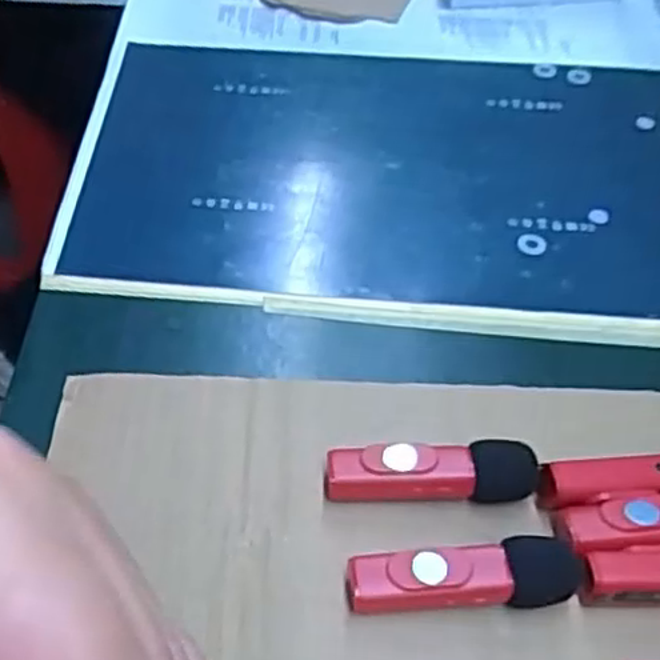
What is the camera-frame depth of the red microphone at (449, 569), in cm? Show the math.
Edge pixels: (345, 578), (583, 569)
Real size parallel to the image plane ≈ 7.0 cm
Apparent size = √((583 - 345)² + (578 - 569)²) = 238 px
Focal length ≈ 850 px
Depth = focal length · real size / apparent size = 850 · 7.0 / 238 = 25.0 cm
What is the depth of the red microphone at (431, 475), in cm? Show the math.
Edge pixels: (324, 471), (539, 471)
Real size parallel to the image plane ≈ 6.9 cm
Apparent size = 539 - 324 = 215 px
Depth = focal length · real size / apparent size = 850 · 6.9 / 215 = 27.3 cm
